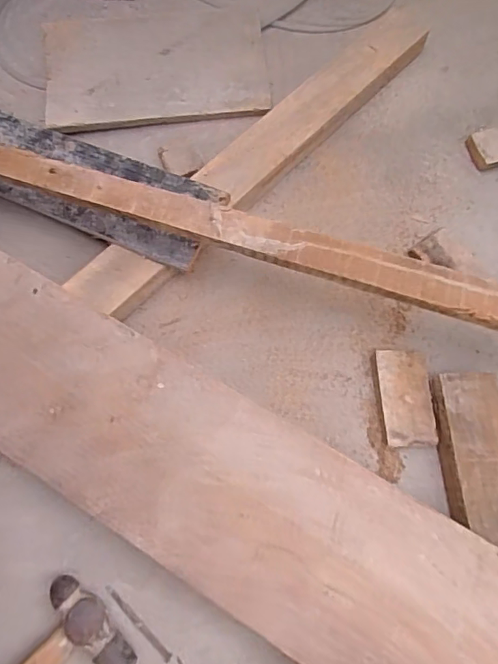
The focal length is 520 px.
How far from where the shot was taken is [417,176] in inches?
23.69

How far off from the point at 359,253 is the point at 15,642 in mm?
424

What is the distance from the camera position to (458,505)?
495 millimetres

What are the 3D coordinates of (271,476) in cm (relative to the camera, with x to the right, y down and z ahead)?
(1.6, 11.2, 47.0)

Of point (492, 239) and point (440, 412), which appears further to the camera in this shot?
point (492, 239)

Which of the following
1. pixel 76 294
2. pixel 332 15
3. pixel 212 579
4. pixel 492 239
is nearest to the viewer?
pixel 212 579

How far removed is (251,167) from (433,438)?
0.32 metres

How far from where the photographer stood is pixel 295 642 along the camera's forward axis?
0.45m

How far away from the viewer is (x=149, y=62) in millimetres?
600

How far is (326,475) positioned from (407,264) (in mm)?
188

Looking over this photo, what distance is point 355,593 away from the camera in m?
0.46

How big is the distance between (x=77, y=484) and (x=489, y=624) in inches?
13.14

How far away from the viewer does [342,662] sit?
445 millimetres

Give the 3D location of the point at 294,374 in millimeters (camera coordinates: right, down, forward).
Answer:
(42, 34, 542)

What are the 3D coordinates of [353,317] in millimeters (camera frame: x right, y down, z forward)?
(106, -23, 557)

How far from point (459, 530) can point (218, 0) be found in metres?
0.68

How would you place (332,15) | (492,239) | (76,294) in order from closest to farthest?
(76,294), (492,239), (332,15)

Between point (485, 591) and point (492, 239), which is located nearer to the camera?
point (485, 591)

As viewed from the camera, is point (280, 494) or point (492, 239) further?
point (492, 239)

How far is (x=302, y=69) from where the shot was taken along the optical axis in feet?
2.02

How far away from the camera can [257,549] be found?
1.503ft

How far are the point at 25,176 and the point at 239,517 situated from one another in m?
0.35

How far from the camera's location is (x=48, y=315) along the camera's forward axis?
0.50 metres
